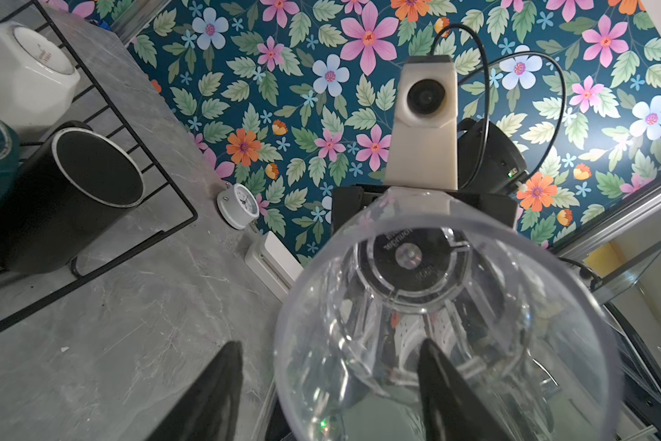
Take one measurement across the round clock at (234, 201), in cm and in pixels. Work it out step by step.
Physical span ≈ 7.9 cm
Edge pixels: (225, 189), (249, 221)
Apparent span = sqrt((249 - 225)^2 + (221 - 189)^2) = 40 px
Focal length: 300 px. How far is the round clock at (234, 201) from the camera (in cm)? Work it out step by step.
Distance = focal length * physical span / apparent span = 300 * 7.9 / 40 = 59.2 cm
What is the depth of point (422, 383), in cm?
8.5
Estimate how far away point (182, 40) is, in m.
0.72
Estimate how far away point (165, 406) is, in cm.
31.8
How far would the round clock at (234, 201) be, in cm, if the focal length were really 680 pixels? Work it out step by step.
Distance = focal length * physical span / apparent span = 680 * 7.9 / 40 = 134.3 cm
